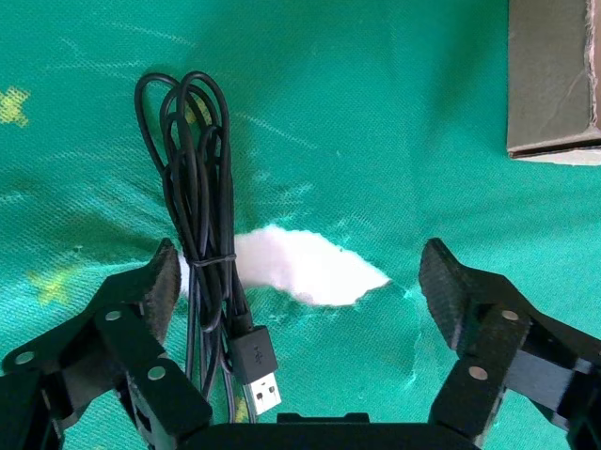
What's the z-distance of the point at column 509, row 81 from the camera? Around 20.1 centimetres.
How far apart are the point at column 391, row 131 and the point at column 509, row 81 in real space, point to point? approx 6.9 centimetres
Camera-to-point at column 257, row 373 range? Around 14.1 centimetres.
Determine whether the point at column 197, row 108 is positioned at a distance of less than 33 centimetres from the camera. yes
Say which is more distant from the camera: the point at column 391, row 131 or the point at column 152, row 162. The point at column 391, row 131 is the farther one.
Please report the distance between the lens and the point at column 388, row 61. 17.9 centimetres from the camera.
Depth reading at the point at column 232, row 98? Roughly 15.8 centimetres from the viewpoint.
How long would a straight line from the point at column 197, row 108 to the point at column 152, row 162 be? About 2.6 centimetres.
